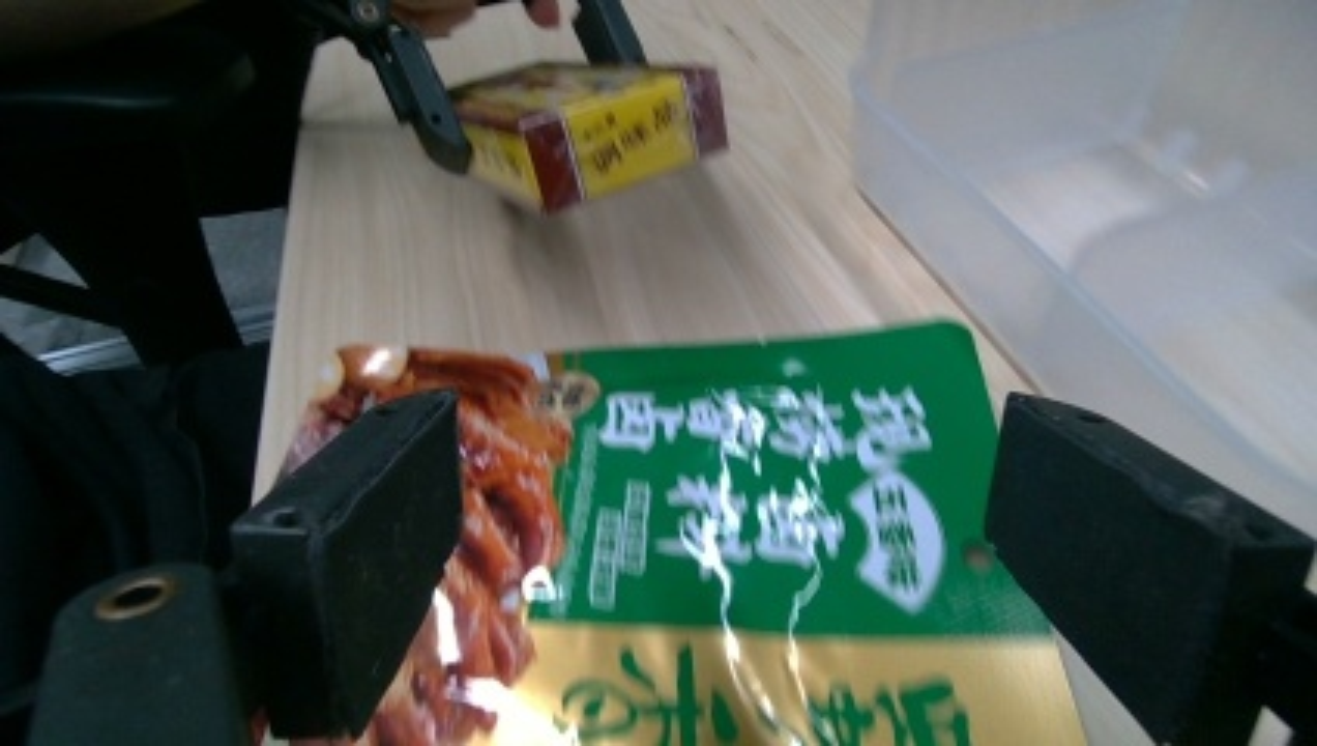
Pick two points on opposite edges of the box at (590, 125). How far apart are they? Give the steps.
Actual size ≈ 7.1 cm
Endpoints: (475, 156), (718, 92)
Apparent size = √((718 - 475)² + (156 - 92)²) = 251 px
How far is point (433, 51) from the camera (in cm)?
44.4
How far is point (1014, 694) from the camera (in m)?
0.160
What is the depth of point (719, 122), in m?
0.182
